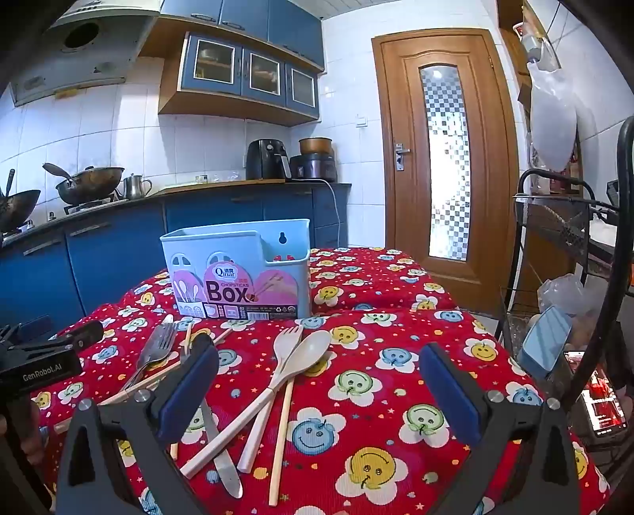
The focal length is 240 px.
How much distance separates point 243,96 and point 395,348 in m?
1.405

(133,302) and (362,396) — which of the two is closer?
(362,396)

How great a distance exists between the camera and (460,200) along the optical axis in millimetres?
1222

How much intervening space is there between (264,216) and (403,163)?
934 mm

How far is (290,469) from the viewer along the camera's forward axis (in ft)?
0.340

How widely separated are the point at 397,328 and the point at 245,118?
1696 millimetres

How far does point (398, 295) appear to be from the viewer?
0.329 m

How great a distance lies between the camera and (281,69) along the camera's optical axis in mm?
1155

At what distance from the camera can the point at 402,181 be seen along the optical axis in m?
1.393

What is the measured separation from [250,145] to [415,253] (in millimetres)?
1242

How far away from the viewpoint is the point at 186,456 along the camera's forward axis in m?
0.105

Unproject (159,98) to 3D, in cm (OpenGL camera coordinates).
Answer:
(-89.4, 99.6, -86.9)

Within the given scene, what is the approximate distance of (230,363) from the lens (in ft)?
0.667

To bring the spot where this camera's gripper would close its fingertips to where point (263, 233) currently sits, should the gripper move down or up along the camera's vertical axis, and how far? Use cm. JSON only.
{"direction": "up", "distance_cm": 9.1}

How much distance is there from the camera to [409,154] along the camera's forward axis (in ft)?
4.287

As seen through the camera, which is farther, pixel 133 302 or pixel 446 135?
pixel 446 135

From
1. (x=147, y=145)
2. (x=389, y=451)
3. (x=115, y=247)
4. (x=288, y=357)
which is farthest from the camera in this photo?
(x=147, y=145)

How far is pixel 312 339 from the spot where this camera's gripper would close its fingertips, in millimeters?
86

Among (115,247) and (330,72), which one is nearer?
(115,247)

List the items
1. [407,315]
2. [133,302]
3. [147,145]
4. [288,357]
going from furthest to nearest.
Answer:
[147,145], [133,302], [407,315], [288,357]

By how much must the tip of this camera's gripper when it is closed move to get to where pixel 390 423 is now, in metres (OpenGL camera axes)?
(0.046, -0.059, -0.002)

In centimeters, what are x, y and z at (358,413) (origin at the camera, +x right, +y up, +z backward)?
(2.7, -9.3, -14.2)

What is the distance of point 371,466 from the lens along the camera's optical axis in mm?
102

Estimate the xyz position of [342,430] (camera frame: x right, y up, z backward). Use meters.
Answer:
(0.016, -0.098, -0.130)

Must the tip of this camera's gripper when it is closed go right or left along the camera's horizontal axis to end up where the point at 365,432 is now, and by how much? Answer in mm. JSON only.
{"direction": "right", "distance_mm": 28}

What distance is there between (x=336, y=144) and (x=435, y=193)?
2.571 feet

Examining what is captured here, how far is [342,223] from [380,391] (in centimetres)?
155.3
